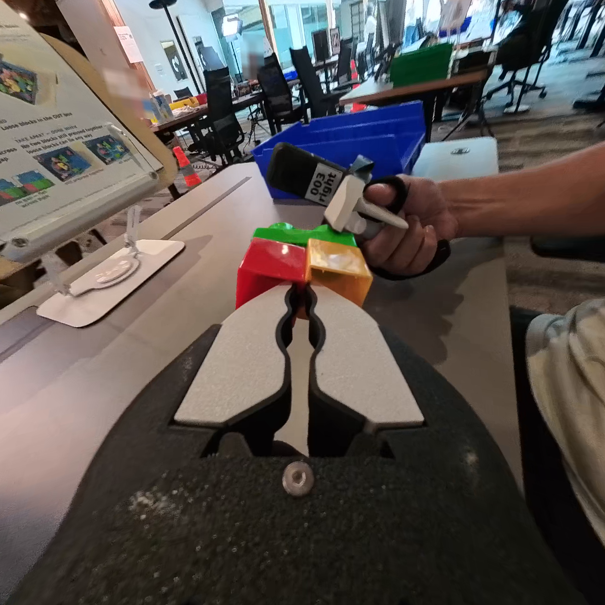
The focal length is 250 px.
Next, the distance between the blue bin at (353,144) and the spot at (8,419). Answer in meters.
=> 0.563
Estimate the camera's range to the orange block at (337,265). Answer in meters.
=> 0.125
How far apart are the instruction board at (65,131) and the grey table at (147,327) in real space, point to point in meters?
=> 0.283
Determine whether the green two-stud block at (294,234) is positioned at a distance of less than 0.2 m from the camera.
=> yes
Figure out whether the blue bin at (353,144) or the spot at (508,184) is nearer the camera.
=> spot at (508,184)
